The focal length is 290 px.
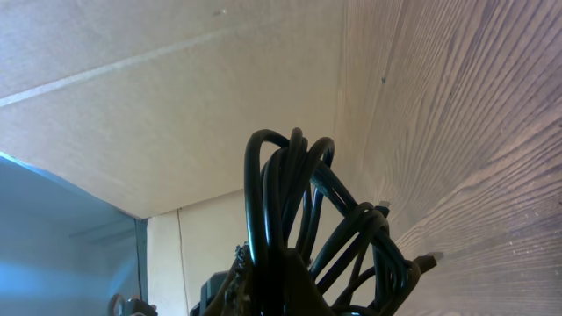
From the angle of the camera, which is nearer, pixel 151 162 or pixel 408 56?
pixel 408 56

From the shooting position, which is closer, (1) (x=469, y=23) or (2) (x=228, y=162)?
(1) (x=469, y=23)

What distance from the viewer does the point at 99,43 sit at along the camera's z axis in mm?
469

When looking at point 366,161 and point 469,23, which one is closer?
point 469,23

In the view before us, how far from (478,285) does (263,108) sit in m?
0.55

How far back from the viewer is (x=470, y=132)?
1.079 ft

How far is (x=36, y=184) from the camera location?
2.619ft

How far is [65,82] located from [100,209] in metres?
0.66

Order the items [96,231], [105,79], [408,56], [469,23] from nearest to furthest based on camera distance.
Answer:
[469,23] → [408,56] → [105,79] → [96,231]

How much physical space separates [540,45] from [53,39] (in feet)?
2.00

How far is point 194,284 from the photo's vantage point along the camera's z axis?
1068 millimetres

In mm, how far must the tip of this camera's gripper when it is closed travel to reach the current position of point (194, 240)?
1151

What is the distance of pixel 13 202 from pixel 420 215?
3.443 ft

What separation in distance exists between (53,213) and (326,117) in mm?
897

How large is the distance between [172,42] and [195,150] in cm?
35.3

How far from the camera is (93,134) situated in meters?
0.64

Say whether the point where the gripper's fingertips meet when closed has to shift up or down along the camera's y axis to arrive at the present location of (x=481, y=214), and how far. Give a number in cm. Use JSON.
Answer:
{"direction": "down", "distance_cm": 3.9}

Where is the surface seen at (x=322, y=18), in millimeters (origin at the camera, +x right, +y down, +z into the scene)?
(85, -267, 551)

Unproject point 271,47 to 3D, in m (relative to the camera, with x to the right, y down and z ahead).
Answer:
(-0.014, -0.220, 0.576)

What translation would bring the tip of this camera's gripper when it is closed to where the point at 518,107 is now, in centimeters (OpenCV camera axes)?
(22.1, -8.0, 16.5)

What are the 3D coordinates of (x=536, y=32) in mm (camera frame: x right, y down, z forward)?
(204, -99, 225)

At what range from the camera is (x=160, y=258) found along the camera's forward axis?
1143mm

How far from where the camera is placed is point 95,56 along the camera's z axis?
19.13 inches

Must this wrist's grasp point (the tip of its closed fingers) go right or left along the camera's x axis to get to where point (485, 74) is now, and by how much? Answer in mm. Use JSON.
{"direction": "right", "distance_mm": 206}

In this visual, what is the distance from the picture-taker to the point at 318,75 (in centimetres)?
68.4

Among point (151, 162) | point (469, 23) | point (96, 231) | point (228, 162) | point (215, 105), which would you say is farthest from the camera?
point (96, 231)

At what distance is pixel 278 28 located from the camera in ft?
1.78
